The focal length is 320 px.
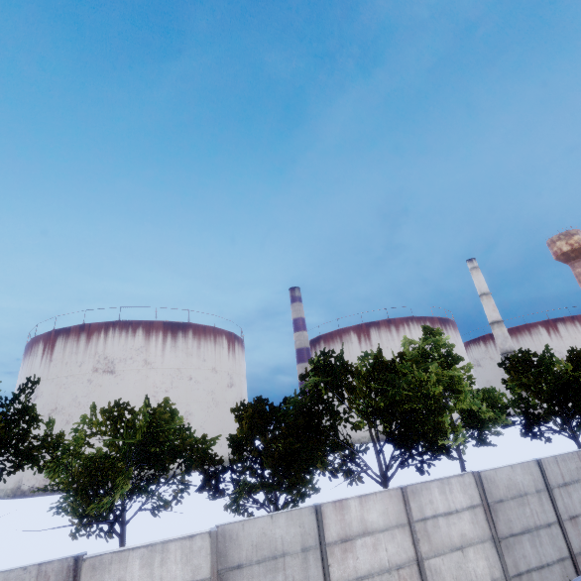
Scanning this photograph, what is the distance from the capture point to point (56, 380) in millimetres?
63755

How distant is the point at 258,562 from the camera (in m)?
8.24

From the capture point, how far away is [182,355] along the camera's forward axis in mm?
70706

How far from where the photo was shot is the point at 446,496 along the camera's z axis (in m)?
10.4

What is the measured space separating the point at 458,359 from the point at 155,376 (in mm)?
61932

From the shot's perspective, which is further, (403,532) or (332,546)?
(403,532)

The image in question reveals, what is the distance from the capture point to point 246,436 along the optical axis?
13.1 m

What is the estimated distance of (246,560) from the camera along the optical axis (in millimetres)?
8183

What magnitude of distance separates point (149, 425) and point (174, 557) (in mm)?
7130

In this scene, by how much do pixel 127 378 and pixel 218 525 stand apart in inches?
2562

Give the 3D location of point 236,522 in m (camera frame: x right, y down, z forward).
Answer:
(-1.42, 6.08, 8.43)

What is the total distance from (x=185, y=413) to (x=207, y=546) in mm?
64860

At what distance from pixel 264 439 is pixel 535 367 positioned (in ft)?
63.9

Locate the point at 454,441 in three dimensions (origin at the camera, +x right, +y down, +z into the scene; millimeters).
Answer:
(9245, 8583, 18245)

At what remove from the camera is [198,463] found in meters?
12.7

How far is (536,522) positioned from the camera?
35.8 ft

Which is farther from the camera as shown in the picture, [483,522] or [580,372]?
[580,372]

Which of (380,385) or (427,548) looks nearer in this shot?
(427,548)

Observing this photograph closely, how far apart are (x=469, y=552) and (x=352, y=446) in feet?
17.0

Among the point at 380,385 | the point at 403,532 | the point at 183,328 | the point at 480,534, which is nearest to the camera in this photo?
the point at 403,532

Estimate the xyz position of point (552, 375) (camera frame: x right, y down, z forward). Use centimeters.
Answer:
(1698, 555, 2087)

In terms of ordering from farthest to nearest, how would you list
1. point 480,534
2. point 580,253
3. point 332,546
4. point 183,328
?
point 580,253
point 183,328
point 480,534
point 332,546

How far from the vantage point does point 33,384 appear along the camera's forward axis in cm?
1210
